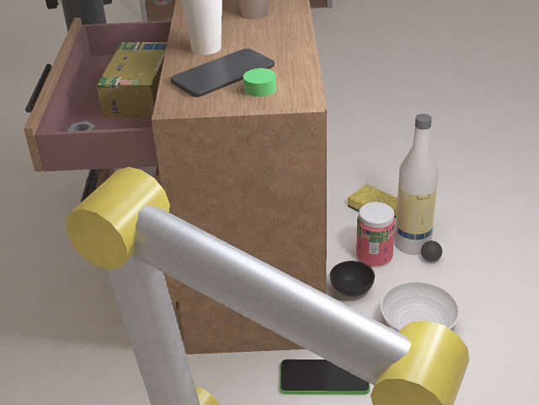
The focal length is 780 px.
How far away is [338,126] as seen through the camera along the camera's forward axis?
202.7 cm

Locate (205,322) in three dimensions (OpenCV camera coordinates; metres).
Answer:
(-0.111, 0.209, 1.358)

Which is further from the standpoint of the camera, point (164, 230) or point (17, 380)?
point (17, 380)

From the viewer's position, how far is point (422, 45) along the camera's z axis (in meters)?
2.396

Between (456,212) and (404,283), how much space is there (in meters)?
0.314

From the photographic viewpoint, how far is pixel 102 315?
4.897 ft

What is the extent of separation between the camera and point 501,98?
83.04 inches

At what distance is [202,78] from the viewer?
1.198m

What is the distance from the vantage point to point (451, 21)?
2530mm

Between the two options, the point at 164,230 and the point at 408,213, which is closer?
the point at 164,230

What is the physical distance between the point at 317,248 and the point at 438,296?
1.067 ft

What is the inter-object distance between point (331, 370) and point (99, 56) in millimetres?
739

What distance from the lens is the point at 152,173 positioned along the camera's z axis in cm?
151.2

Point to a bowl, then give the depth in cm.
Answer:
(352, 278), 154.1 cm

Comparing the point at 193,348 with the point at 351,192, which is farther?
the point at 351,192

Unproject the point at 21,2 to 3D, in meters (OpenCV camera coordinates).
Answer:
(-0.899, -0.725, 2.824)

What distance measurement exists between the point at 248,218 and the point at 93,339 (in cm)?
42.9

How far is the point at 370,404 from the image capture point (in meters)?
1.296

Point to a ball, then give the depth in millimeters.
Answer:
(431, 251), 1552 millimeters
